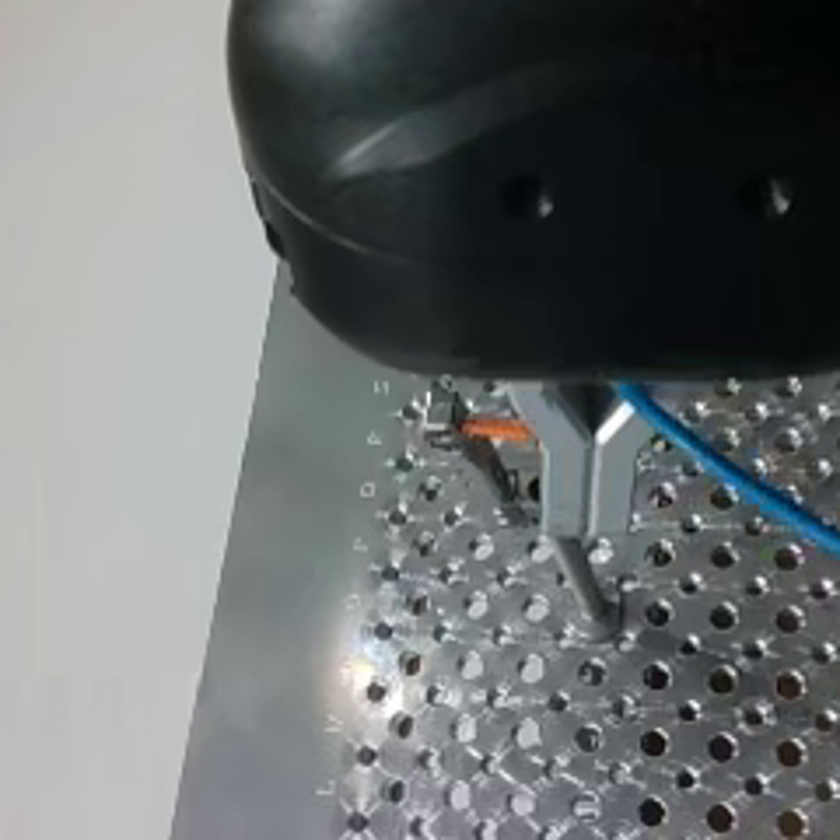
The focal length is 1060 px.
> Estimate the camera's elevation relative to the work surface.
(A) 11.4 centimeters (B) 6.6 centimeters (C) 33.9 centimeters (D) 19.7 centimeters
(C)
